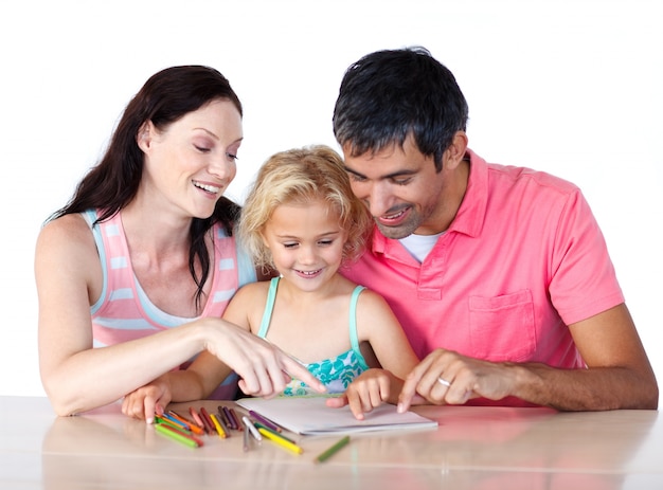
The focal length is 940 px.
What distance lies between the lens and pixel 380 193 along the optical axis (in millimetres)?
2133

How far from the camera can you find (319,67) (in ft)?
14.9

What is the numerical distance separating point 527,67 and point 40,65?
7.86 feet

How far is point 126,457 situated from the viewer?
1595 mm

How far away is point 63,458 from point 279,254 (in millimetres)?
844

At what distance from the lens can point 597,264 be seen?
7.30 feet

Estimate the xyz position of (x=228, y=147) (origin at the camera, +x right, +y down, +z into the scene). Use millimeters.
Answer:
(-250, -236, 2279)

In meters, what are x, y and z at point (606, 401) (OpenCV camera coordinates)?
(0.59, 0.34, 2.02)

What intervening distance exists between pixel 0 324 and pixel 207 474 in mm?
3738

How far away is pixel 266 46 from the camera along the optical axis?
15.1 feet

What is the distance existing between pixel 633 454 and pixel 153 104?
134cm

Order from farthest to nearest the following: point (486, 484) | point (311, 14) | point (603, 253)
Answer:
1. point (311, 14)
2. point (603, 253)
3. point (486, 484)

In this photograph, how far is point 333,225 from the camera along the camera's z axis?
2273 mm

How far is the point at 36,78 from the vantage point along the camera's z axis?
4711mm

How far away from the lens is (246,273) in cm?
248

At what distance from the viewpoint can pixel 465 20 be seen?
450 cm

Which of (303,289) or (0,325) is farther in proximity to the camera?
(0,325)

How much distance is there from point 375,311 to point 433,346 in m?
0.19

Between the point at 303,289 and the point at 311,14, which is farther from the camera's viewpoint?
the point at 311,14

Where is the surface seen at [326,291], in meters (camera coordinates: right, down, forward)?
(-0.01, 0.12, 2.41)

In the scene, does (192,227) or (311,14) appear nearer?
(192,227)

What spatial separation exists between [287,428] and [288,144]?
9.46ft

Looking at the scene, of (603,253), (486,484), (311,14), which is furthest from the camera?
(311,14)
